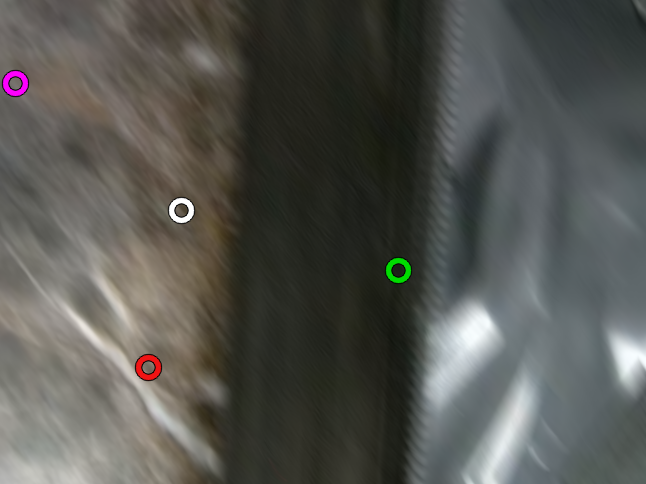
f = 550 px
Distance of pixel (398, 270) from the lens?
about 8 centimetres

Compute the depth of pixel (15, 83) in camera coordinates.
about 14 centimetres

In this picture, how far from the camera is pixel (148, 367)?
about 16 centimetres

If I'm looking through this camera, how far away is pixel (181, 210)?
about 16 centimetres

